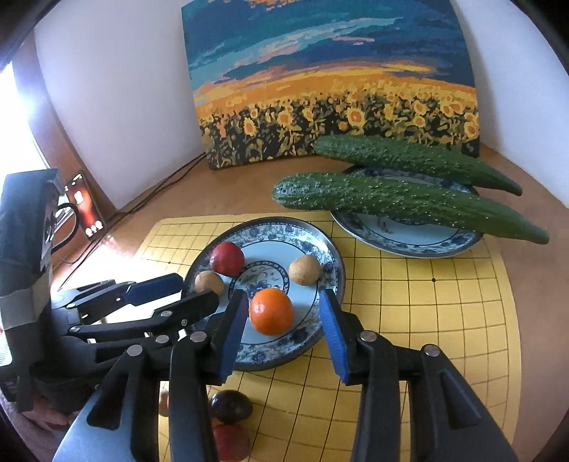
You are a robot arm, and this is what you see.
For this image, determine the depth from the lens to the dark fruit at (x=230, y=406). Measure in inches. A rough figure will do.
4 in

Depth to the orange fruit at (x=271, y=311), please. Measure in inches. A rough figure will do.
5 in

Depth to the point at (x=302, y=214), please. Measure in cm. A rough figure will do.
24 cm

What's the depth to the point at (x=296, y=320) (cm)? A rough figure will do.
16 cm

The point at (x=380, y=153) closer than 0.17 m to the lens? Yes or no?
No

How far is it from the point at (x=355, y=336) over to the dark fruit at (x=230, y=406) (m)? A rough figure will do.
0.10 m

